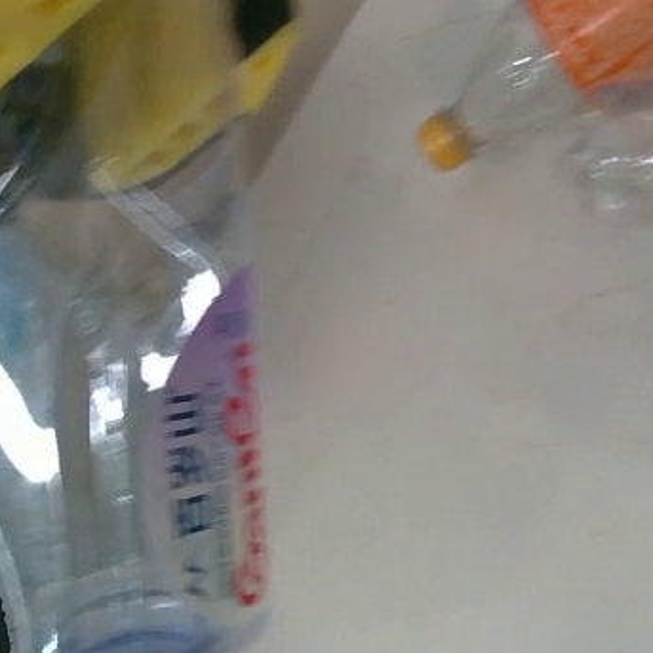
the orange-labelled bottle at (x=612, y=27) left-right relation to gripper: right
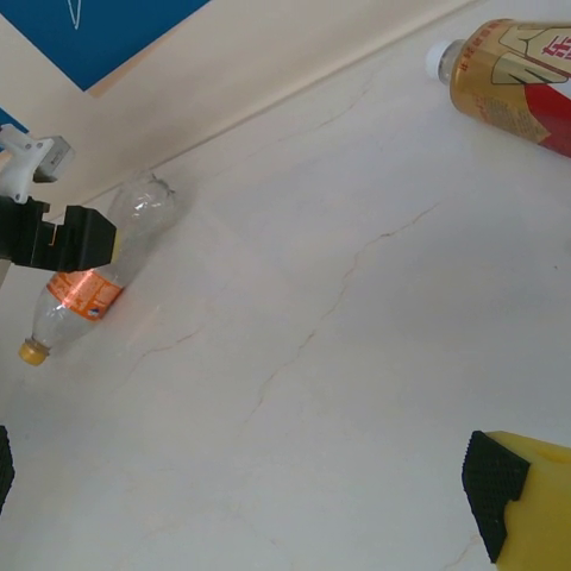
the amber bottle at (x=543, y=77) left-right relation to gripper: right
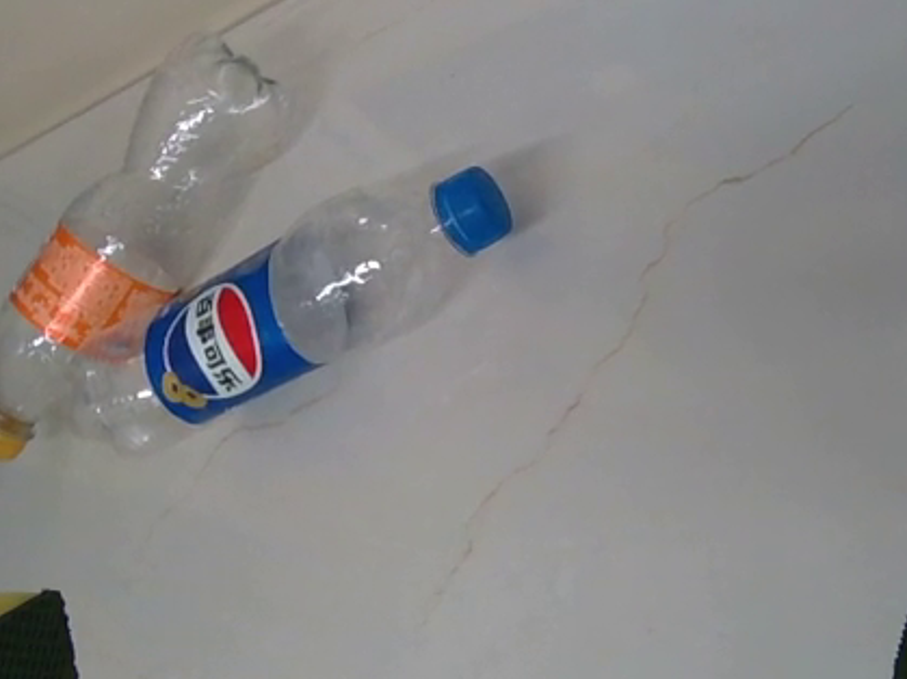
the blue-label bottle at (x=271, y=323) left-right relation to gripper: left
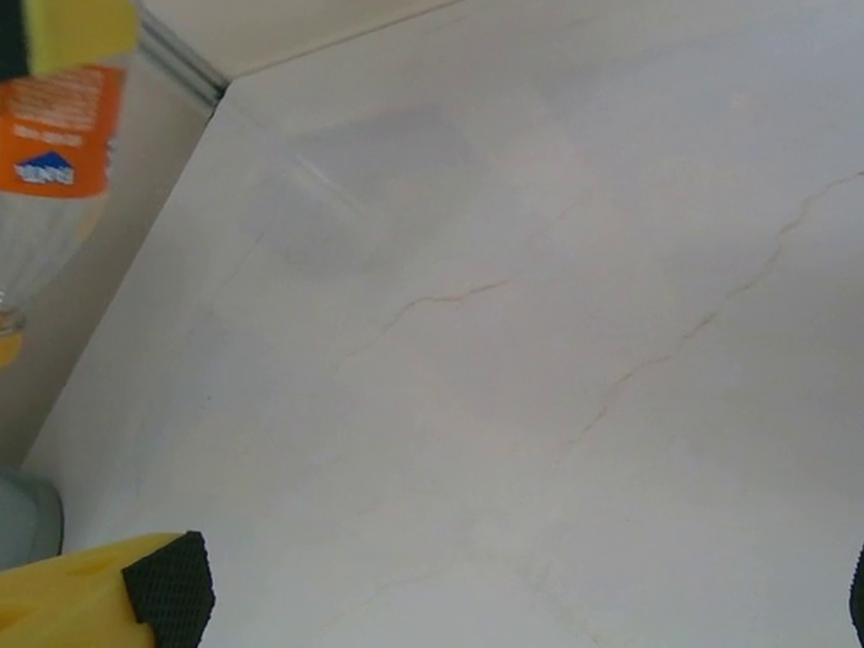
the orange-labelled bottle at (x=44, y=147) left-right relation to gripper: left
